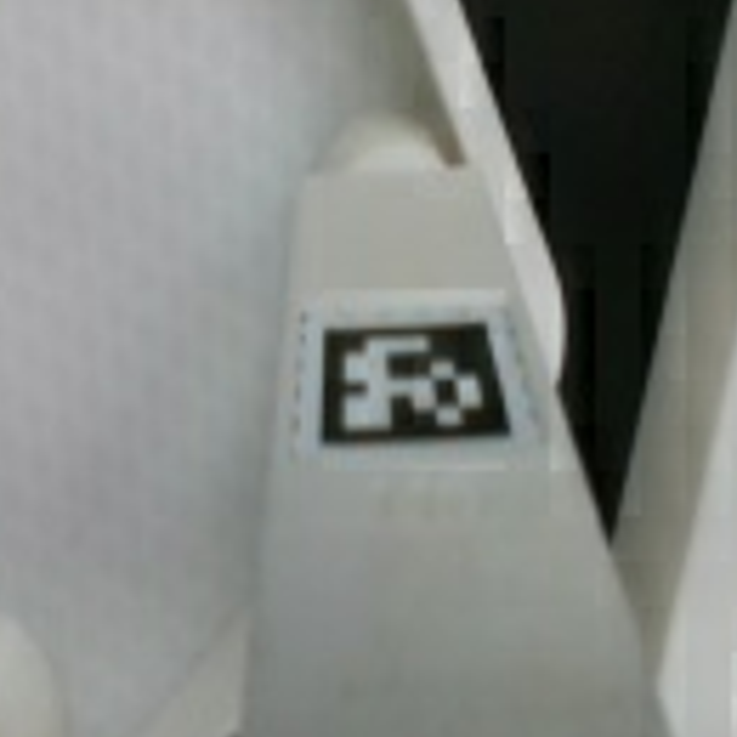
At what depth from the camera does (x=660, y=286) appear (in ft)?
0.62

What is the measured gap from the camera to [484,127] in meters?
0.15

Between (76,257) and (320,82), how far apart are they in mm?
52

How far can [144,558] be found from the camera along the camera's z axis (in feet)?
0.62

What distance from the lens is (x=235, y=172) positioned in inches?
7.01

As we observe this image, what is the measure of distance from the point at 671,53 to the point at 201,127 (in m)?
0.10

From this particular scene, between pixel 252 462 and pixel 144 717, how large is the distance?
41mm

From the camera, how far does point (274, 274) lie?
18.2 cm

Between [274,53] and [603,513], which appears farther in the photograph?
[603,513]

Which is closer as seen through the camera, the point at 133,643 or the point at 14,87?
the point at 14,87

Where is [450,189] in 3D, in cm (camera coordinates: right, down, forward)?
(1.3, -1.6, 13.9)

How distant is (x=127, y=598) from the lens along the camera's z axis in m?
0.19

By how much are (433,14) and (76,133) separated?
74mm

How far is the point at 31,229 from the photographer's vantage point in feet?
0.58

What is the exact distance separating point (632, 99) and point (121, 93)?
102 mm

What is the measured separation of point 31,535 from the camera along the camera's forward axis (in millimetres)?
187

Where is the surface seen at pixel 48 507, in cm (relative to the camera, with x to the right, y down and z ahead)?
(-6.6, 1.6, 18.7)

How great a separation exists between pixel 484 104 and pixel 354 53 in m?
0.04

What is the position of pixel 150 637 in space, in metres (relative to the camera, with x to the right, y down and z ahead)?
(-0.047, 0.033, 0.193)

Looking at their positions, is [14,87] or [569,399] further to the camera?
[569,399]

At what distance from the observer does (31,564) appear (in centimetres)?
18.8
